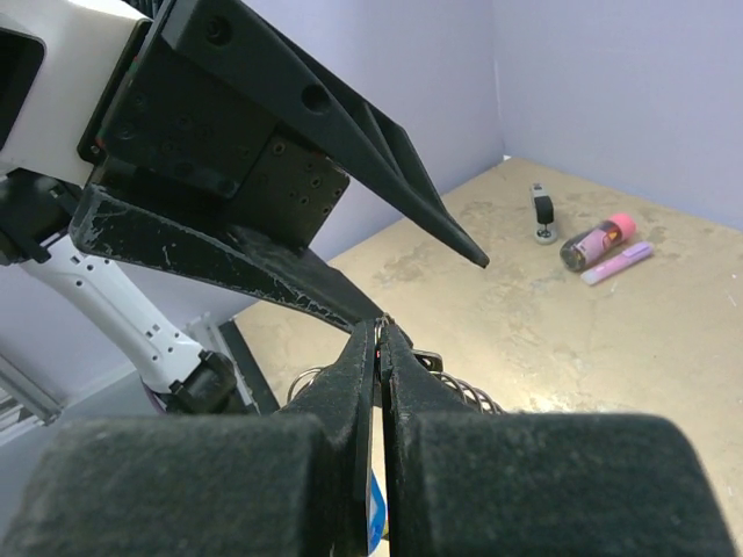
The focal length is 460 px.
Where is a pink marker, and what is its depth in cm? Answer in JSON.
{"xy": [641, 250], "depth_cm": 68.7}
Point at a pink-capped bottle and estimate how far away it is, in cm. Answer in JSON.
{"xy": [584, 248], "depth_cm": 68.2}
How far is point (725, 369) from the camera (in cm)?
52.4
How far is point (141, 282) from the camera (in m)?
0.773
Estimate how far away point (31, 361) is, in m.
0.736
